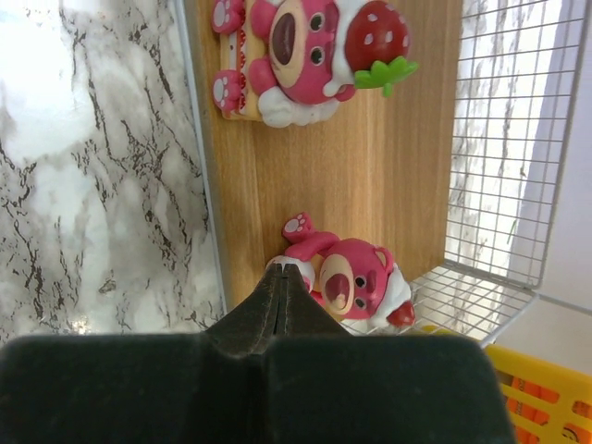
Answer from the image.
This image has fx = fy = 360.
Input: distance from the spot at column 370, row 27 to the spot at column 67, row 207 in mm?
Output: Roughly 120 mm
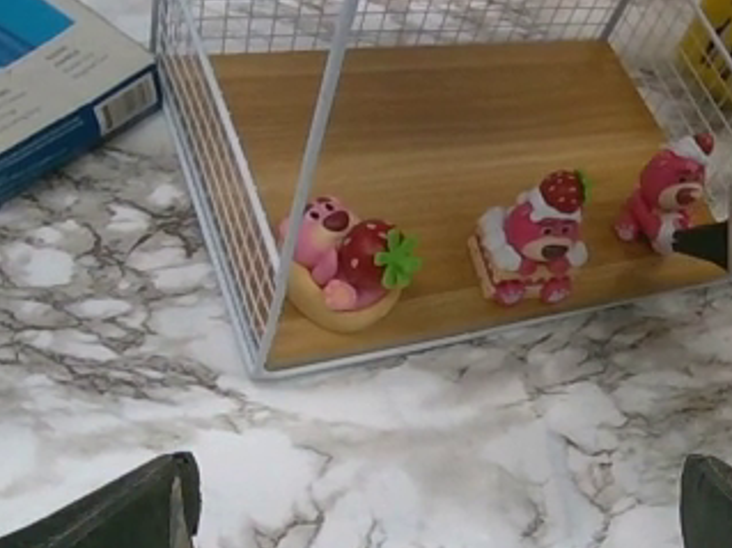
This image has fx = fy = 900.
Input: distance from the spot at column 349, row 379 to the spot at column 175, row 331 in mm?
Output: Roughly 83 mm
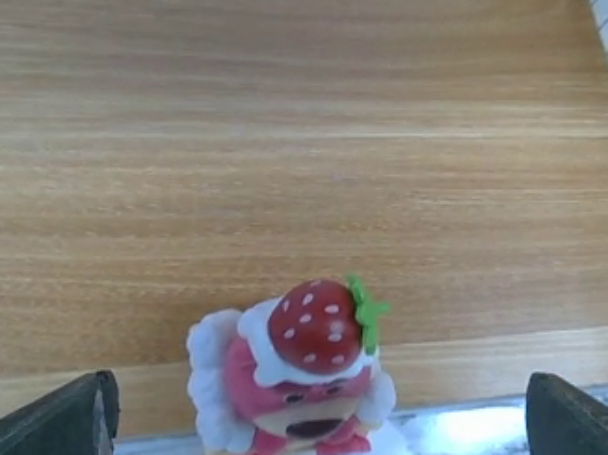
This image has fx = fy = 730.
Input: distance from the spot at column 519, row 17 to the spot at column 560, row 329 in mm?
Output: Roughly 131 mm
